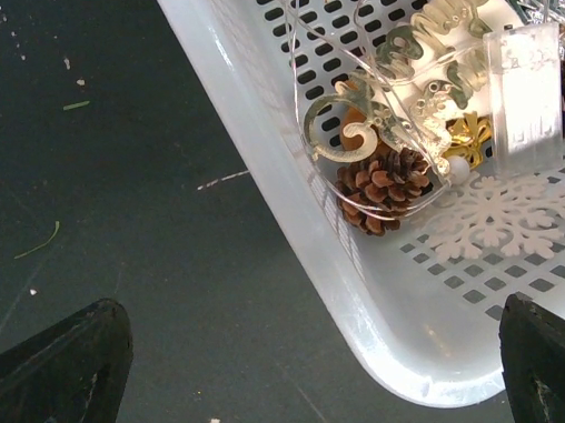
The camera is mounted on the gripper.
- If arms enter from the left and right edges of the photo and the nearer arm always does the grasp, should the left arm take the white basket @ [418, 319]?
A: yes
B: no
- B: no
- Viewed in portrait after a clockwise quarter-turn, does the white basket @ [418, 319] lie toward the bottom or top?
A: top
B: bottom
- B: bottom
